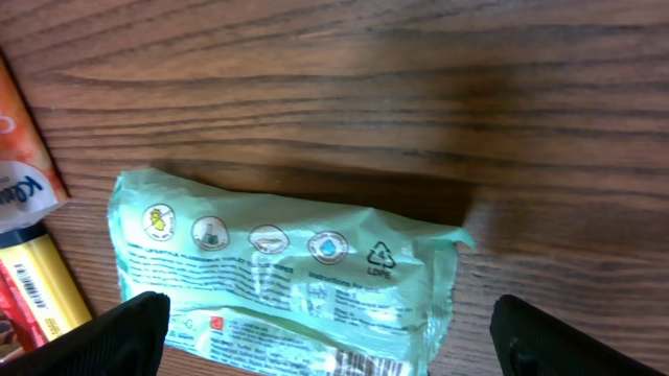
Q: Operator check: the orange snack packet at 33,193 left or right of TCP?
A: Left.
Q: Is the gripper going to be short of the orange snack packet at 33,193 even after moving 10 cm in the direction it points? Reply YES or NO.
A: NO.
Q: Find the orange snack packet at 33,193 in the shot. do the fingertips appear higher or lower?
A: Lower.
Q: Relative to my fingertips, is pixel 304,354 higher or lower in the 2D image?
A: Lower.
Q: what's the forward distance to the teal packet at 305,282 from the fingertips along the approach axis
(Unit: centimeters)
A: 1.5 cm.
